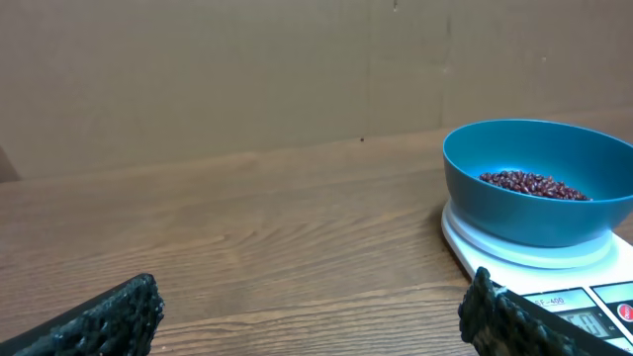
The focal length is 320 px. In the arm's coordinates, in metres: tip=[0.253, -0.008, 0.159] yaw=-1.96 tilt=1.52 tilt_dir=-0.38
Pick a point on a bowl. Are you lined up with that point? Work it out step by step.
Bowl: at (568, 152)
Going straight down, the gripper lands: below the picture
Error right in the picture ~ 0.263 m
Error up in the picture ~ 0.249 m
Picture right, in the arm's axes = (cos(yaw), sin(yaw)) = (cos(-1.96), sin(-1.96)) = (-0.379, -0.925)
Picture up, in the arm's axes = (-sin(yaw), cos(yaw)) = (0.925, -0.379)
Move = error right * picture right + error up * picture up = 0.263 * (-0.379, -0.925) + 0.249 * (0.925, -0.379) = (0.131, -0.338) m
Goal = tip + move = (0.253, -0.008) + (0.131, -0.338) = (0.384, -0.346) m
Length of the move = sqrt(0.131**2 + (-0.338)**2) = 0.362 m
Lined up (within 0.02 m)? 0.362 >= 0.02, so no
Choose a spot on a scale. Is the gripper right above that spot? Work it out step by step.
Scale: at (575, 278)
Going straight down, the gripper lands: below the picture
Error right in the picture ~ 0.208 m
Error up in the picture ~ 0.128 m
Picture right, in the arm's axes = (cos(yaw), sin(yaw)) = (cos(-1.96), sin(-1.96)) = (-0.379, -0.925)
Picture up, in the arm's axes = (-sin(yaw), cos(yaw)) = (0.925, -0.379)
Move = error right * picture right + error up * picture up = 0.208 * (-0.379, -0.925) + 0.128 * (0.925, -0.379) = (0.040, -0.241) m
Goal = tip + move = (0.253, -0.008) + (0.040, -0.241) = (0.293, -0.249) m
Length of the move = sqrt(0.040**2 + (-0.241)**2) = 0.244 m
Lined up (within 0.02 m)? 0.244 >= 0.02, so no
